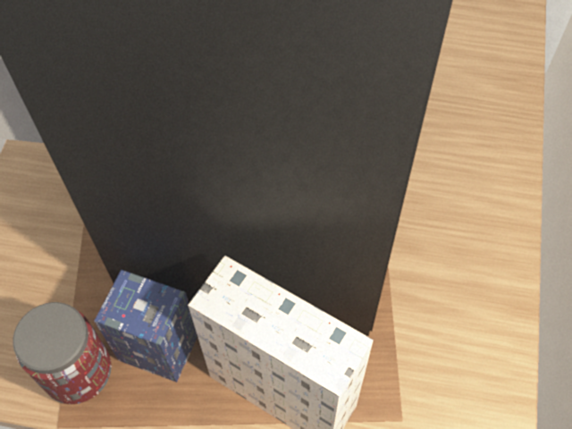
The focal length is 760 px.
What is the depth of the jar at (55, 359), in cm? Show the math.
Actual size: about 7.7 cm
Opposite edges: (35, 380), (90, 325)
Size in the image = sqrt((90 - 35)^2 + (380 - 325)^2) = 78 px
Distance = focal length * actual size / size in the image = 760 * 7.7 / 78 = 75.0 cm
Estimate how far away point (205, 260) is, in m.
0.774
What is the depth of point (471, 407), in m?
0.854
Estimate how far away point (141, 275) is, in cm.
82.9
